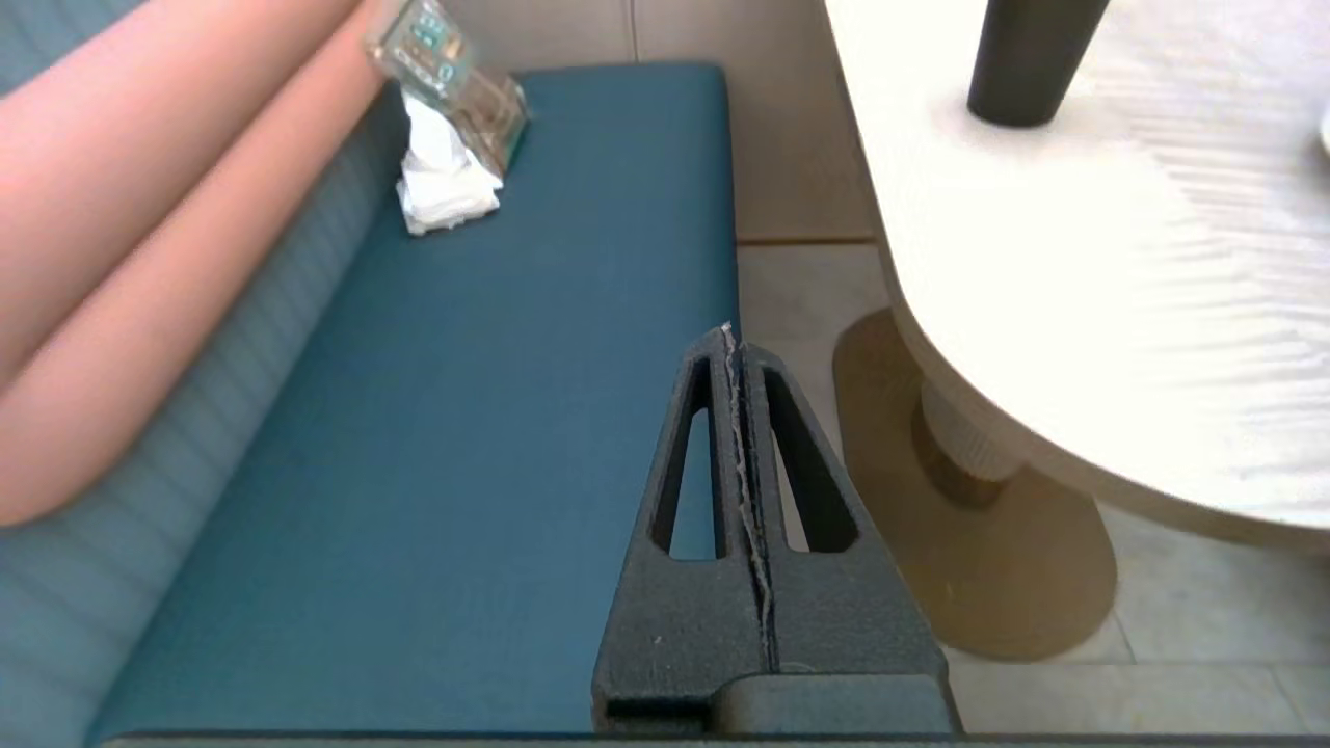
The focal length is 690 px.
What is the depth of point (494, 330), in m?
0.79
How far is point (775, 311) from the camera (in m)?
1.41
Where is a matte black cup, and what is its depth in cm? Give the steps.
Position in the image: (1036, 37)
Edges: (978, 46), (1076, 67)
Apparent size = sqrt((1076 - 978)^2 + (67 - 46)^2) = 100 px
Actual size: about 6.3 cm
Depth = focal length * actual size / apparent size = 690 * 6.3 / 100 = 43.5 cm
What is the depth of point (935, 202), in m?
0.42
